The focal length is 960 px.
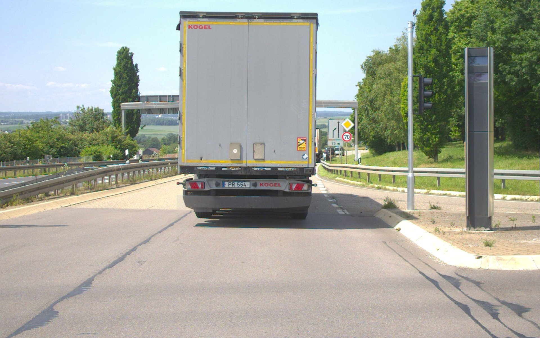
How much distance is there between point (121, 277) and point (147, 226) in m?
6.73

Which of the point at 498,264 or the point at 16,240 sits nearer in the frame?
the point at 498,264

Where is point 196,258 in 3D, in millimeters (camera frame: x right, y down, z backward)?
(-970, 1248, -13008)

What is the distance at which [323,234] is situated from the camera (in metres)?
17.0

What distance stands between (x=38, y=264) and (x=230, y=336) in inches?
201

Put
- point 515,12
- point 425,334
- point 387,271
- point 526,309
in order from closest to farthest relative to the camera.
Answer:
point 425,334 → point 526,309 → point 387,271 → point 515,12

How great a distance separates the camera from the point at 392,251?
14.3 meters

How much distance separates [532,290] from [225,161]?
787 centimetres

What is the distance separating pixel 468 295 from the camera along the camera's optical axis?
1012 cm

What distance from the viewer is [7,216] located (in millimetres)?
19113

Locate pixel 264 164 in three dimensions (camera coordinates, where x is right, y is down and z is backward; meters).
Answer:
(-0.06, -0.02, -17.29)

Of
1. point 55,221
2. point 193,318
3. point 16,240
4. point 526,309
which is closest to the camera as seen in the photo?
point 193,318

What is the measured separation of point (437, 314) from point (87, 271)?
472cm

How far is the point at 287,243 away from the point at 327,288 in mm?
4812

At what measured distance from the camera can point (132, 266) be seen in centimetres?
1229

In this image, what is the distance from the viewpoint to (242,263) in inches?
493

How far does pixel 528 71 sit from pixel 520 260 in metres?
36.2

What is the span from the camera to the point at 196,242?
50.1ft

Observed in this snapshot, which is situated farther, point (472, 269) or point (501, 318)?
point (472, 269)

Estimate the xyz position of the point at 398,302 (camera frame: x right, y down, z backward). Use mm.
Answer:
(1291, 1347, -9525)

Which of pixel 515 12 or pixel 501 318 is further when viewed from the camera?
pixel 515 12

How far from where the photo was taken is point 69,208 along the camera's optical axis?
23164 millimetres

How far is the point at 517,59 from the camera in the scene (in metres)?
51.3
